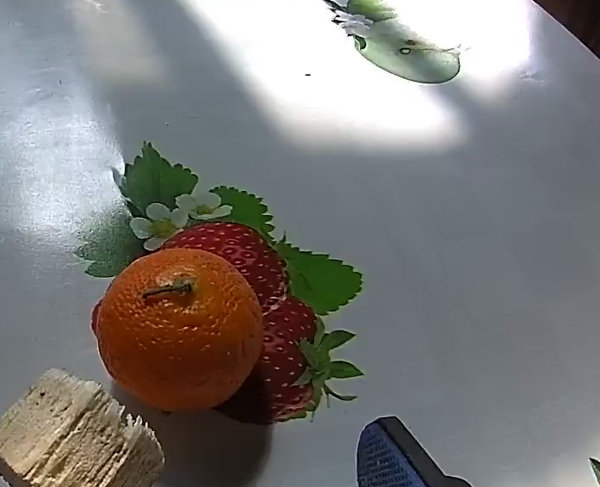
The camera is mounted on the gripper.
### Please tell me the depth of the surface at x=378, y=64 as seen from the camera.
I'd estimate 0.236 m.

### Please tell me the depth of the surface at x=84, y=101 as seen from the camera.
I'd estimate 0.174 m.

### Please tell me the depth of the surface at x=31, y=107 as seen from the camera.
I'd estimate 0.166 m.

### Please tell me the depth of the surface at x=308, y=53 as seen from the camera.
I'd estimate 0.229 m.

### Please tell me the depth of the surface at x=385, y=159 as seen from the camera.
I'd estimate 0.190 m.

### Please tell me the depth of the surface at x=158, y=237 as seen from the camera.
I'd estimate 0.143 m.

